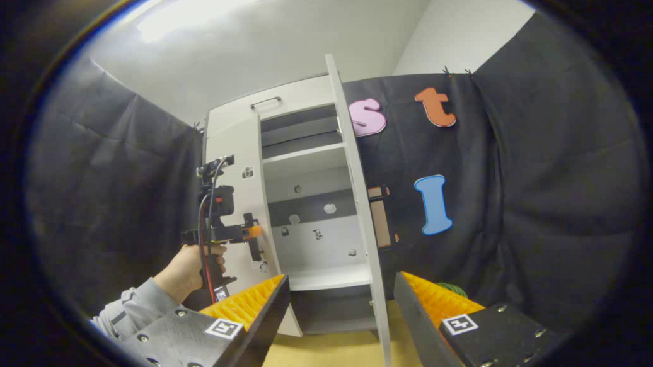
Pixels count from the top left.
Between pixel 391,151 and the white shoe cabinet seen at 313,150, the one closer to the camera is the white shoe cabinet seen at 313,150.
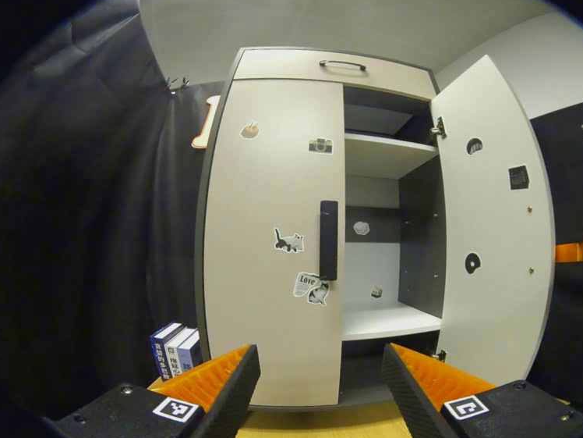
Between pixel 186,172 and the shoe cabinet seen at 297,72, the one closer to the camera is the shoe cabinet seen at 297,72.
